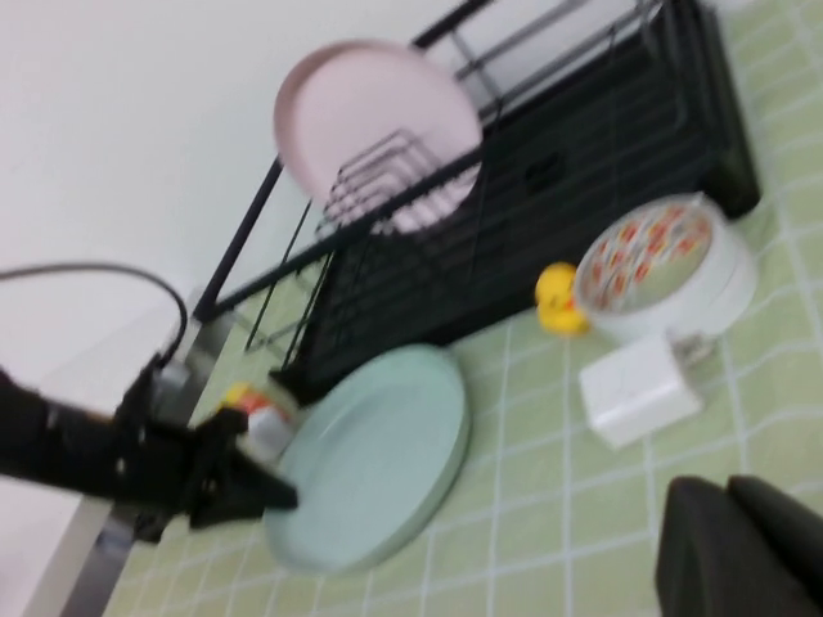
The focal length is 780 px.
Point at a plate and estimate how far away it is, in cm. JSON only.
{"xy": [373, 462], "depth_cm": 53.6}
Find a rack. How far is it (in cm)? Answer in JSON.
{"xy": [624, 122], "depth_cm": 57.0}
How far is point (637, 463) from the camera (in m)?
0.401
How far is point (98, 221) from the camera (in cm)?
95.6
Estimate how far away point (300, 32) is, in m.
0.746
